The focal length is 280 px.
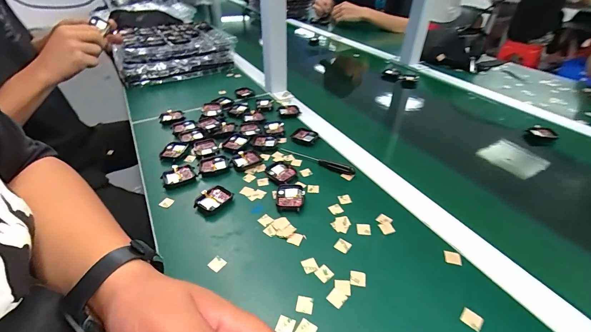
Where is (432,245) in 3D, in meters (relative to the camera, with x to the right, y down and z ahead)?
(0.159, 0.093, 0.328)

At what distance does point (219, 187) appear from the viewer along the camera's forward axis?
15.56 inches

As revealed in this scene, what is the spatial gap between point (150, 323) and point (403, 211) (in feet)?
0.994

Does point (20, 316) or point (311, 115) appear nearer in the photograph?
point (20, 316)

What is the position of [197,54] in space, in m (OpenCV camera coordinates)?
(-0.257, -0.292, 0.739)

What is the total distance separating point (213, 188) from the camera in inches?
15.51

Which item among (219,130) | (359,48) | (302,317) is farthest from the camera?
(359,48)

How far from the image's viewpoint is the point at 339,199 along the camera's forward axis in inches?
15.30

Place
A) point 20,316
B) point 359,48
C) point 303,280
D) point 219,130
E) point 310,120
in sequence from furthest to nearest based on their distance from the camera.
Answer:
point 359,48
point 310,120
point 219,130
point 303,280
point 20,316

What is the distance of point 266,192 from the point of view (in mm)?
400

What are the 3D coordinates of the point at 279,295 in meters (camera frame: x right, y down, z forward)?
(-0.016, 0.129, 0.283)

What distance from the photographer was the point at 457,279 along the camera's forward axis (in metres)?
0.294

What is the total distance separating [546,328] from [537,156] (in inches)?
15.66

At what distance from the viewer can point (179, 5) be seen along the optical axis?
1219 millimetres

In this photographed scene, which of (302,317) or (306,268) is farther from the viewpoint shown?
(306,268)

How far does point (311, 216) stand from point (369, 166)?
15.1 cm

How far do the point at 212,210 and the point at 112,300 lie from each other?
0.170m

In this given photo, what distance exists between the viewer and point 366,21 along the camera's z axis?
120.9cm

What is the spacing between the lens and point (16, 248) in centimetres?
19.6

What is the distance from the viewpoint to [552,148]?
51.6 cm

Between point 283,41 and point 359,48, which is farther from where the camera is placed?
point 359,48

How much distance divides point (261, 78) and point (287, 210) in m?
0.497

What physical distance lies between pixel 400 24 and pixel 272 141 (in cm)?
97.0
